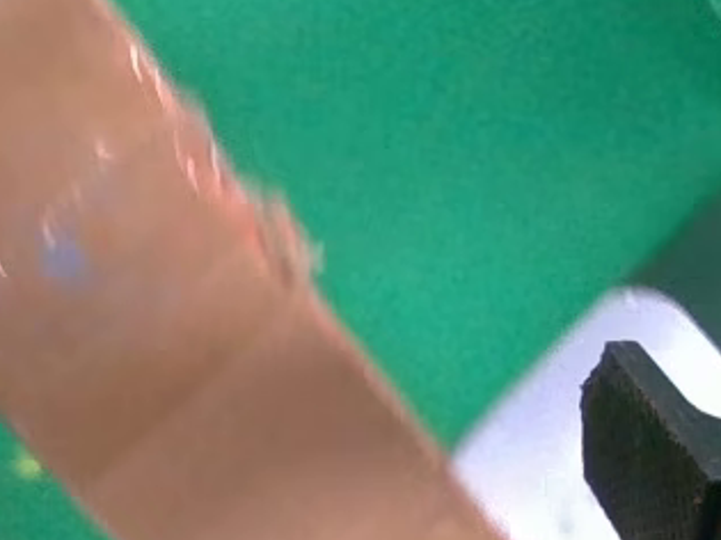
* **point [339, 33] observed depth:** 409 mm
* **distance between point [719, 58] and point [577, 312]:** 135 mm
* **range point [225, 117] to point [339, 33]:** 59 mm
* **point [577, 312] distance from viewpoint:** 491 mm
